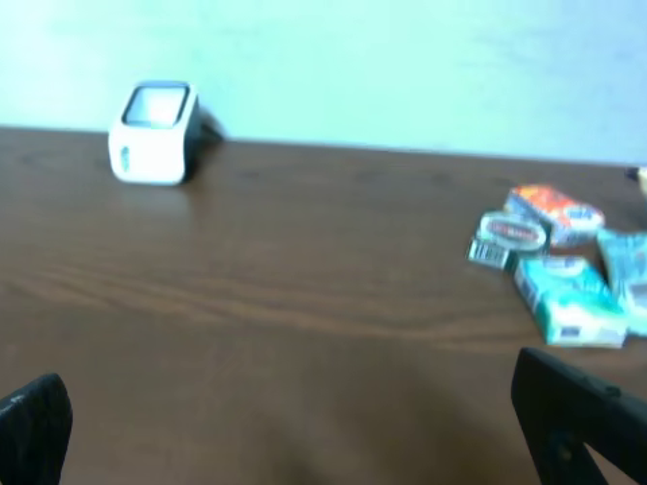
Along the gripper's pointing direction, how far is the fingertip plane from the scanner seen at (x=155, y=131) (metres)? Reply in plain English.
The axial distance from the jaws to the scanner seen at (x=155, y=131) is 0.414 metres.
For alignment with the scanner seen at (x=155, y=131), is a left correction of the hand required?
Yes
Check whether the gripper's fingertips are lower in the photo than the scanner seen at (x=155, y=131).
Yes.
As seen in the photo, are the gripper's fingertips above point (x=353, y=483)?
Yes.
